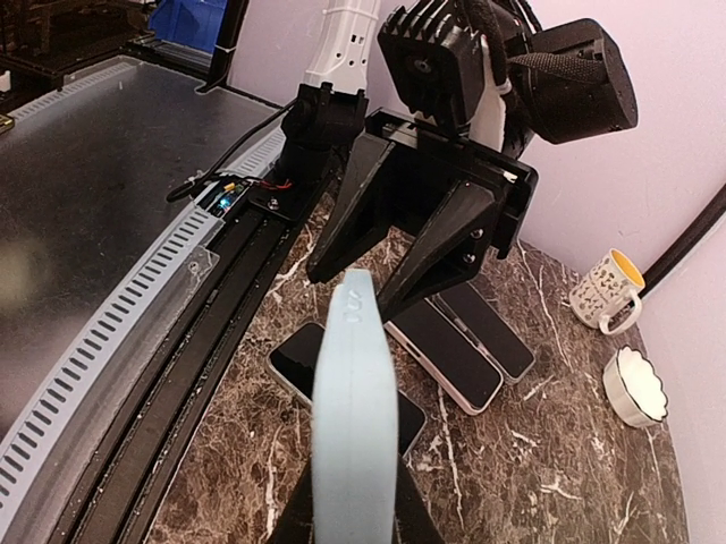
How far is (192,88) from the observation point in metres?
0.613

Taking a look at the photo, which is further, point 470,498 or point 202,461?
point 470,498

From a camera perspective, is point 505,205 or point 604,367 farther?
point 604,367

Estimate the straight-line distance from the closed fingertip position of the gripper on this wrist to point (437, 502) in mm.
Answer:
260

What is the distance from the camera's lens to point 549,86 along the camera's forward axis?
0.604ft

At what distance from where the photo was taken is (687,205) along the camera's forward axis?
1.984 ft

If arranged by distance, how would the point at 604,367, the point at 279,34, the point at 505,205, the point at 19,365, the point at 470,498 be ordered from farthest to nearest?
the point at 279,34 > the point at 604,367 > the point at 470,498 > the point at 19,365 > the point at 505,205

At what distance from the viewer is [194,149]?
49.3 centimetres

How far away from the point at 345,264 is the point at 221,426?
178 mm

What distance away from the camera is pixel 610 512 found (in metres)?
0.337

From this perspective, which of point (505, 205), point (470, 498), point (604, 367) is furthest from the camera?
point (604, 367)

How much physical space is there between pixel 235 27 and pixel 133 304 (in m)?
0.539

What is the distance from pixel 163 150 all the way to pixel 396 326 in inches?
14.93

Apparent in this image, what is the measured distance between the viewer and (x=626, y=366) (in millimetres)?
507

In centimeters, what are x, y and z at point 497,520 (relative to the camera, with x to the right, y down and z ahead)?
(13.6, 23.3, 29.6)

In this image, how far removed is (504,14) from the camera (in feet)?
0.705

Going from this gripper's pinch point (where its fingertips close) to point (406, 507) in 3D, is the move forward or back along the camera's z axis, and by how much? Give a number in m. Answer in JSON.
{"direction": "back", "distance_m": 0.028}

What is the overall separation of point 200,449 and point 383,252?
0.329 meters

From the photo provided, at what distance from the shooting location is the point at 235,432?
0.909 ft

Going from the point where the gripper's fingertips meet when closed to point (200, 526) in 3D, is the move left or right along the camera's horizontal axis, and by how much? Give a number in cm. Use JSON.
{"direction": "left", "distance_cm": 10.6}

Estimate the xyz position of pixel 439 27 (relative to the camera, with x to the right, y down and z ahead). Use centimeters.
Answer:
(3.0, -8.4, 11.3)

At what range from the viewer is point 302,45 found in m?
0.606

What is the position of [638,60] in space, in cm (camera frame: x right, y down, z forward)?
(49.5, -36.8, 47.6)

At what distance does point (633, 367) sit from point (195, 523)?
644mm

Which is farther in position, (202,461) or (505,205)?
(202,461)

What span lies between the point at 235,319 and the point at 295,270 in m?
0.095

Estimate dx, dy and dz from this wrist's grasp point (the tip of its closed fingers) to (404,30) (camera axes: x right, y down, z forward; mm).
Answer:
(18, -139, 26)
